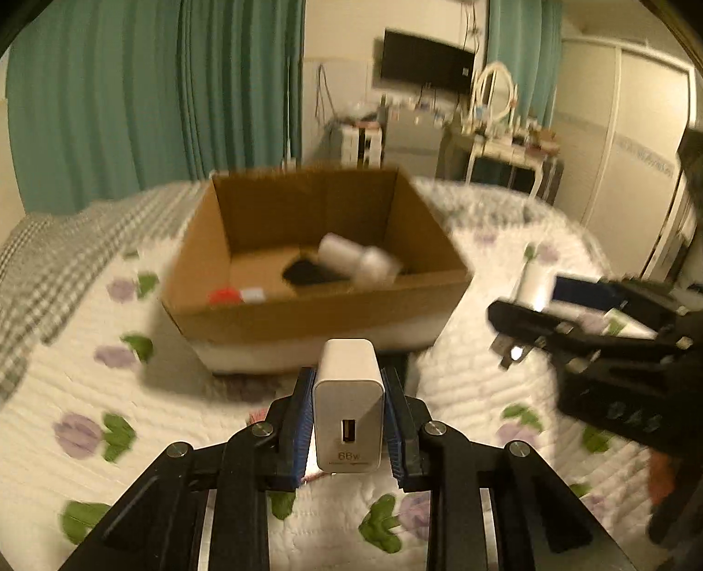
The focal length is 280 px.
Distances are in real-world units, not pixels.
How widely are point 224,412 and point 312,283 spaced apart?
0.161m

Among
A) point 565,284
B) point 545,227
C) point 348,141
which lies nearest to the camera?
point 565,284

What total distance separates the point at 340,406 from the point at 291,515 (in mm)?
135

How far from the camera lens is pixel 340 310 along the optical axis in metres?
0.183

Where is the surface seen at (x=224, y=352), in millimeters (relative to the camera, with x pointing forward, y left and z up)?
(187, 92, -47)

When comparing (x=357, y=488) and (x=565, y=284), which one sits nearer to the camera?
(x=565, y=284)

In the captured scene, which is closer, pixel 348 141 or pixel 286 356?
pixel 286 356

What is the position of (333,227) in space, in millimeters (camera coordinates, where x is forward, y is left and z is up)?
(356, 22, 74)

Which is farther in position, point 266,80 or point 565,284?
point 266,80

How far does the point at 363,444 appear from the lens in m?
0.099

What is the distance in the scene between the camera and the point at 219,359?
19.3 centimetres

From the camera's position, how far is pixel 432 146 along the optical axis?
1733 millimetres

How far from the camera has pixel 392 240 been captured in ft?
1.151

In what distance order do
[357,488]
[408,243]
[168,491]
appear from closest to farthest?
[168,491]
[357,488]
[408,243]

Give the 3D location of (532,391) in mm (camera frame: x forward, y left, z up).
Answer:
(237, -189, -107)

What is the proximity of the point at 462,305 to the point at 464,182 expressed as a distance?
191.8 centimetres

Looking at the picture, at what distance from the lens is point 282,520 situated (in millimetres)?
145

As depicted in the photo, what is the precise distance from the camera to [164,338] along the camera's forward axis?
237mm

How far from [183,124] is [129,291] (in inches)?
82.27

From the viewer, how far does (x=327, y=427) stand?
0.099 m

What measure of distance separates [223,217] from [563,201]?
2.614 m

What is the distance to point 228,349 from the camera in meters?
0.186

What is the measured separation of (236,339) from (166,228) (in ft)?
0.994
